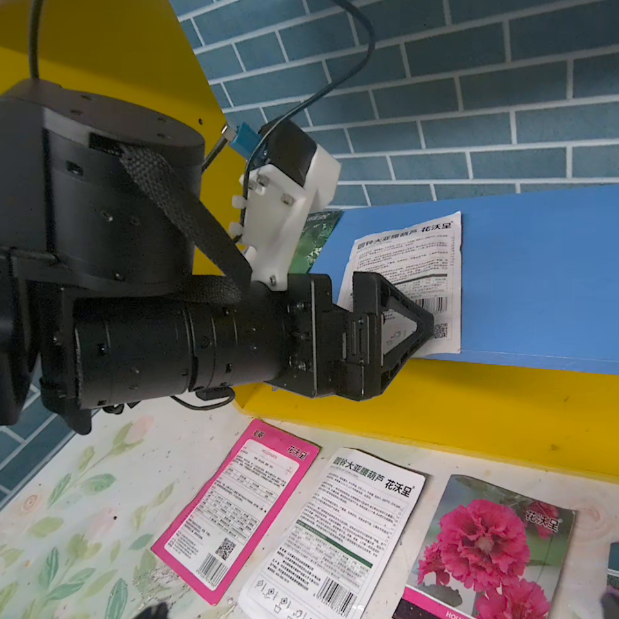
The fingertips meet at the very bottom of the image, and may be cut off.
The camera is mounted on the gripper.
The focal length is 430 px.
[INFO] remaining stroke from the jaw tips to the crimson bloom @ (482, 542): 0.21 m
[INFO] the blue board @ (611, 279) horizontal offset from tool tip: 0.17 m right
[INFO] left/right shift for the crimson bloom @ (482, 542): 0.09 m right
[INFO] lateral gap from the jaws to the pink-edged packet @ (207, 545): 0.18 m left
[INFO] L/R offset from the jaws to the white packet @ (306, 593): 0.06 m left
